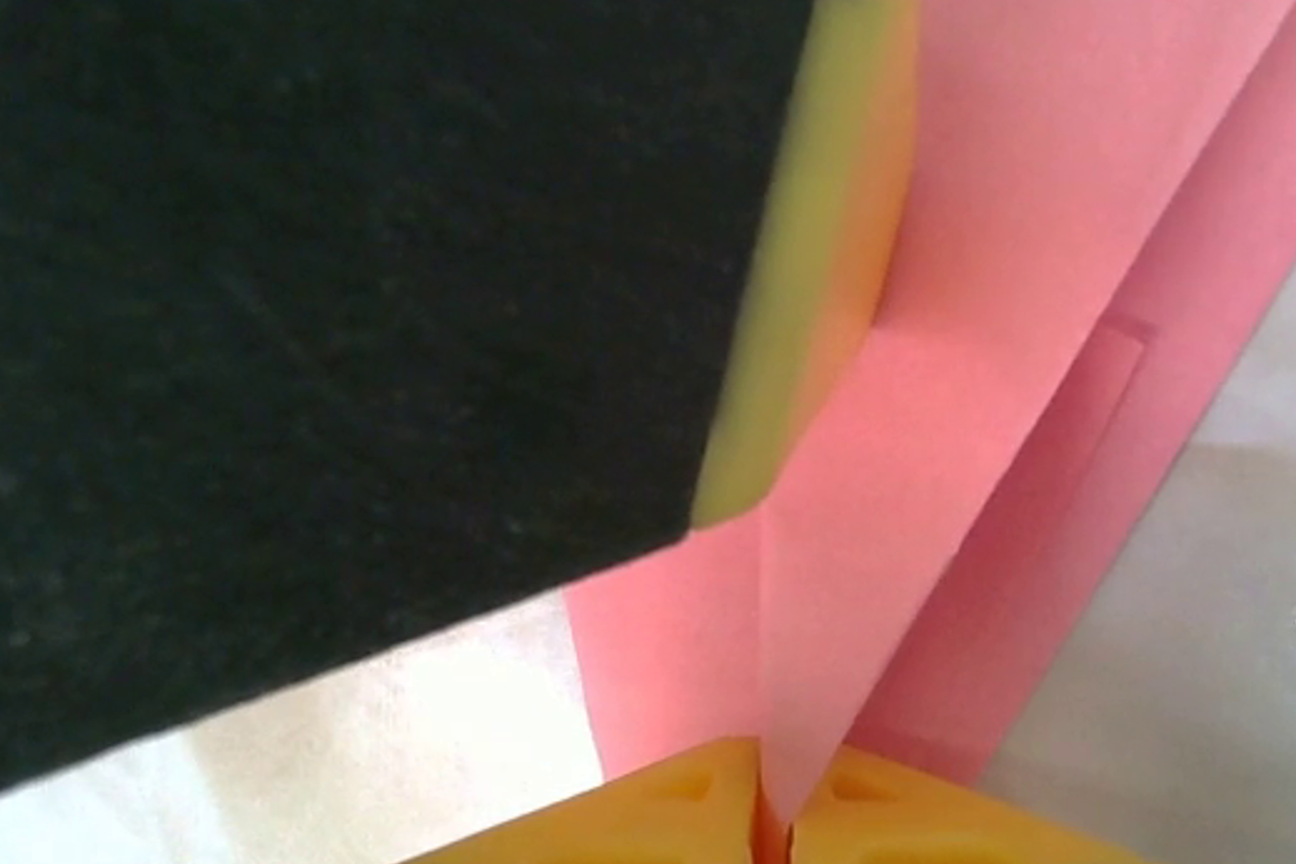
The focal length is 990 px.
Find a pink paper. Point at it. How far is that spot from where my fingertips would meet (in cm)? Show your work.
Where the fingertips would meet: pixel (779, 783), depth ≈ 9.3 cm
Pink paper: pixel (1212, 265), depth ≈ 8.3 cm
Ahead = object depth − fingertip depth = 8.3 − 9.3 = -1.0 cm
Right of the fingertips ≈ 3.7 cm
Down from the fingertips ≈ -4.8 cm
Distance = √(ahead² + right² + down²) = √((-1.0)² + 3.7² + (-4.8)²) = 6.1 cm
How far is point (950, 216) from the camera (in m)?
0.092
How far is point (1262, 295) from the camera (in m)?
0.083
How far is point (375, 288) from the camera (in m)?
0.035
